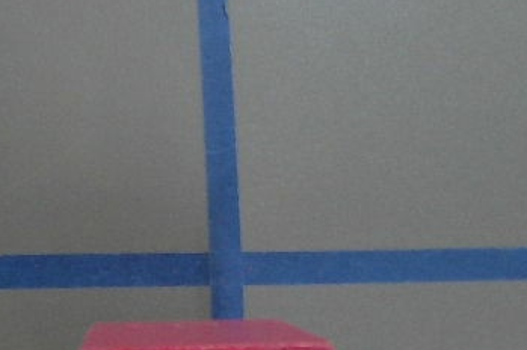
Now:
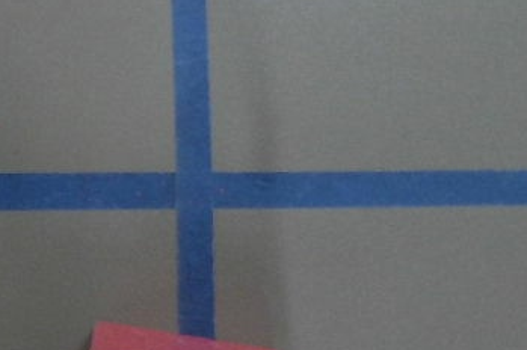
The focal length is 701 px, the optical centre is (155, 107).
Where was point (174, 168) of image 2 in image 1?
[207, 248]
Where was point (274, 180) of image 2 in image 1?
[297, 258]
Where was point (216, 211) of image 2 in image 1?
[246, 288]
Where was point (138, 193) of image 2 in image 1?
[175, 272]
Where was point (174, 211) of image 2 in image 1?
[208, 288]
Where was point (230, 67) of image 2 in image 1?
[256, 155]
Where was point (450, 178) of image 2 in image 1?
[456, 255]
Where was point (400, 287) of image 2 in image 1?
out of view
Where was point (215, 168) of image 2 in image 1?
[244, 248]
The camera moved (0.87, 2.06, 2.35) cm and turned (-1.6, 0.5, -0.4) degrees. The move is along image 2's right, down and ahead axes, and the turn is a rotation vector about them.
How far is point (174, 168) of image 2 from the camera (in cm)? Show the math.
Same point in image 1: (207, 248)
Lens distortion: small
With the camera's turn undone = (207, 248) rotated by (1.6, -0.5, 0.4) degrees = (200, 228)
Disparity in y = 228 − 168 = 60 px
Pixels from centre = 228 − 107 = 121 px
Depth = (focal length × move down − pixels from centre × move ahead) / disparity = (701 × 2.06 − 121 × 2.35) / 60 = (1444.06 − 284.35) / 60 = 1159.71 / 60 = 19.3 cm
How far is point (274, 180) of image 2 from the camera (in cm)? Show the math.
Same point in image 1: (297, 258)
Lens distortion: small
With the camera's turn undone = (297, 258) rotated by (1.6, -0.5, 0.4) degrees = (289, 238)
Disparity in y = 238 − 180 = 58 px
Pixels from centre = 238 − 107 = 131 px
Depth = (focal length × move down − pixels from centre × move ahead) / disparity = (701 × 2.06 − 131 × 2.35) / 58 = (1444.06 − 307.85) / 58 = 1136.21 / 58 = 19.6 cm
